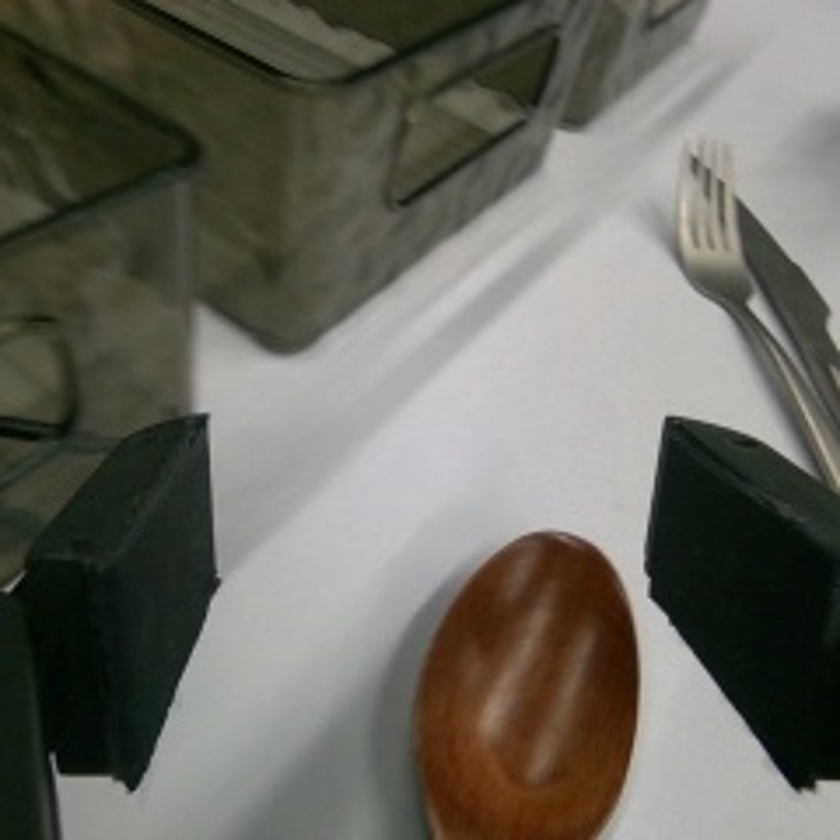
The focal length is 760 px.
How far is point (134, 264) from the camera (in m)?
0.133
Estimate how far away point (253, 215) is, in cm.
18.0
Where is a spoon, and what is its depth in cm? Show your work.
Pixel: (530, 684)
Endpoints: (421, 685), (638, 685)
Span in the image = 638 − 421 = 217 px
True span ≈ 4.3 cm
Distance from the camera = focal length × true span ÷ span in the image = 760 × 4.3 ÷ 217 = 15.1 cm
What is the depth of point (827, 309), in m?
0.255
